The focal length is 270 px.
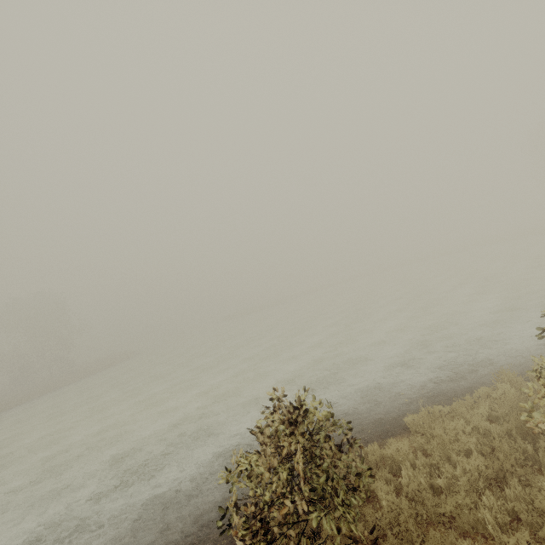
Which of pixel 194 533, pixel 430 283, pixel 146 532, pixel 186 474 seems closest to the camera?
pixel 194 533

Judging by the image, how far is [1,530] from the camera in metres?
8.19

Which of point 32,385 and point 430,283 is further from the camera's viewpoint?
point 32,385

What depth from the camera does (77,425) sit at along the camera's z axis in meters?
16.8

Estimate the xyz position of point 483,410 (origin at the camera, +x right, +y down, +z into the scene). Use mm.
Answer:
(4734, 3089, 6121)

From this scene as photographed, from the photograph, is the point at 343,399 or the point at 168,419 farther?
the point at 168,419

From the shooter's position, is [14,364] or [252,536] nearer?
[252,536]

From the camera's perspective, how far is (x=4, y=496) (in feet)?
34.1

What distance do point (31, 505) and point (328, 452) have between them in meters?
11.4

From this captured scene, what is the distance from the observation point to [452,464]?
523 centimetres

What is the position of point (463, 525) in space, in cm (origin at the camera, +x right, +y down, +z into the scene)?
(290, 385, 414)

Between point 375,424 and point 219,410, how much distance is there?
24.5ft

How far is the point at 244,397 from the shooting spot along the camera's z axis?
1299 centimetres

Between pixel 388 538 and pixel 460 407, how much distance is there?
128 inches

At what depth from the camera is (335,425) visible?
4.38 meters

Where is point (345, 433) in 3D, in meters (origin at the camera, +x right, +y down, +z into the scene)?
(1.17, 2.57, 4.36)

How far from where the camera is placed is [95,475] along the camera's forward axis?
9781mm

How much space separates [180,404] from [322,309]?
2422cm

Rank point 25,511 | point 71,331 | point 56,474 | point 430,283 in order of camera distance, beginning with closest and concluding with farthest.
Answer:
point 25,511, point 56,474, point 430,283, point 71,331

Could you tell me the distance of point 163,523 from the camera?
633cm

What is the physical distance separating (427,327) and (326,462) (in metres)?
13.8
